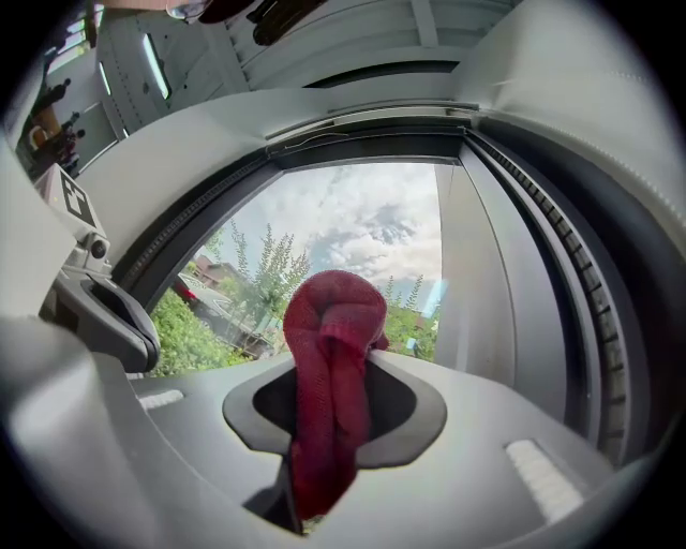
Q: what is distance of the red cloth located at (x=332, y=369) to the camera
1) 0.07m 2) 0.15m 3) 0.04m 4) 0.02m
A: 1
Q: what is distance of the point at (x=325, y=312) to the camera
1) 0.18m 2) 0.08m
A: 2
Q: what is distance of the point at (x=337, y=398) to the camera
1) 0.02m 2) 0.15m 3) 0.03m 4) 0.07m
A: 4
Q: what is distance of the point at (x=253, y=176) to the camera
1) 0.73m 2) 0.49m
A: 2
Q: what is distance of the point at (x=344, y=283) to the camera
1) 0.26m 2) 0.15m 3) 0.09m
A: 3
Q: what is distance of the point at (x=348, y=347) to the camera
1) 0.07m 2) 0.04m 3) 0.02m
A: 1
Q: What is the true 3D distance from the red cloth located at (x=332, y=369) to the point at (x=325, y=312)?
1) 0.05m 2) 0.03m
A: 2
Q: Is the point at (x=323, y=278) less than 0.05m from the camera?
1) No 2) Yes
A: 1
